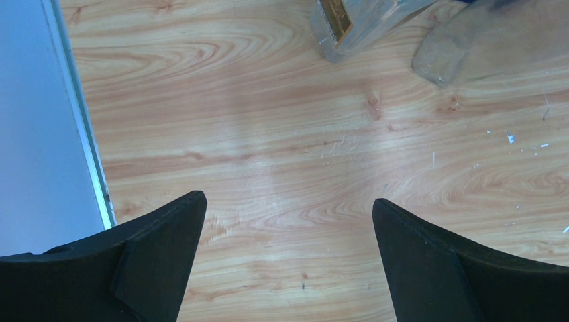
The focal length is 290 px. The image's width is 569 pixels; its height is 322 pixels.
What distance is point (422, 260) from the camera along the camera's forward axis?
9.2 centimetres

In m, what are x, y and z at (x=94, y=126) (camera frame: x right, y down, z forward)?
(-0.224, -0.043, 0.329)

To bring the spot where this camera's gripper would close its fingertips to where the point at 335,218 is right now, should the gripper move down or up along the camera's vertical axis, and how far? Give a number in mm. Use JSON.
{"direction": "down", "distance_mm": 47}

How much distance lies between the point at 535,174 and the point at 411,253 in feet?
1.161

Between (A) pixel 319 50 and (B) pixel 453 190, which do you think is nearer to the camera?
(A) pixel 319 50

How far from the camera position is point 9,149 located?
0.891 feet

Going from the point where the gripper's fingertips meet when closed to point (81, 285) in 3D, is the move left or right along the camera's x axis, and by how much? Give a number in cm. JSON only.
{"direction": "left", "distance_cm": 4.5}

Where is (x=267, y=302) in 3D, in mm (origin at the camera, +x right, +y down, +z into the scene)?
(-29, 178, 370)

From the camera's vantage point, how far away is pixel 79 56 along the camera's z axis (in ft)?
1.035

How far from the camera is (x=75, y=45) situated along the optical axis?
0.314 metres

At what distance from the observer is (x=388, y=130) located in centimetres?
33.4

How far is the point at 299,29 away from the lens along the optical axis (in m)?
0.314

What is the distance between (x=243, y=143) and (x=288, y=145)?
0.168ft

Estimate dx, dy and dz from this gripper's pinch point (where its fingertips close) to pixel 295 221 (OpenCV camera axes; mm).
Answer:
(8, 51, 202)

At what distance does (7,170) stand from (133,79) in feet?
0.474

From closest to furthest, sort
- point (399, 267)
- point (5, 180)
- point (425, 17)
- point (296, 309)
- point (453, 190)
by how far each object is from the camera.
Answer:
1. point (399, 267)
2. point (5, 180)
3. point (425, 17)
4. point (453, 190)
5. point (296, 309)

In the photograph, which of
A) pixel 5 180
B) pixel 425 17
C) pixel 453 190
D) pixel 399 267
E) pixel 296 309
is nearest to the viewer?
pixel 399 267

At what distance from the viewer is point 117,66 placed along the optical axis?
31.8 centimetres

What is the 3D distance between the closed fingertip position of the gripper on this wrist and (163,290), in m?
0.070

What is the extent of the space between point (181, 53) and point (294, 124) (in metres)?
0.147

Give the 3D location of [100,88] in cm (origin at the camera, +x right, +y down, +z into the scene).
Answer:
(-21.2, -8.5, 32.2)

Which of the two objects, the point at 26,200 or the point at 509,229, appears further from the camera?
the point at 509,229

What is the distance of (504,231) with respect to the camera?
35.7 cm

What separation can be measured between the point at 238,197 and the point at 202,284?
0.124 m

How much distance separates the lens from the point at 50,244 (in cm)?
30.1

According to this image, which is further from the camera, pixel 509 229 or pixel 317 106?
pixel 509 229

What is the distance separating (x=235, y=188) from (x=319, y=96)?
0.475 feet
